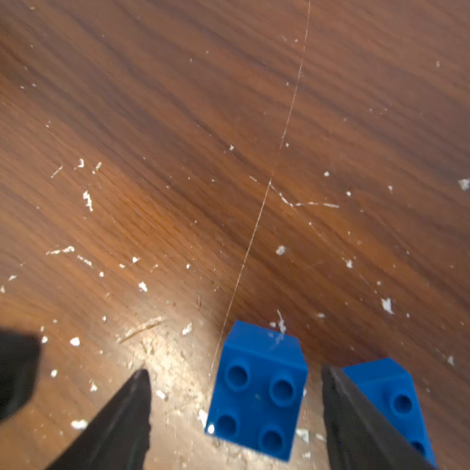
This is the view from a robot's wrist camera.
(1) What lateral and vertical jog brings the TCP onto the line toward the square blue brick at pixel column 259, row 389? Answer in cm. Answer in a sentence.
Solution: The offset is 1.1 centimeters to the right and 0.1 centimeters down.
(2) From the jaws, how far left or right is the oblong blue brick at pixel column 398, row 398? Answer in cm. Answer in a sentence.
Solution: It's 6.8 centimeters to the right.
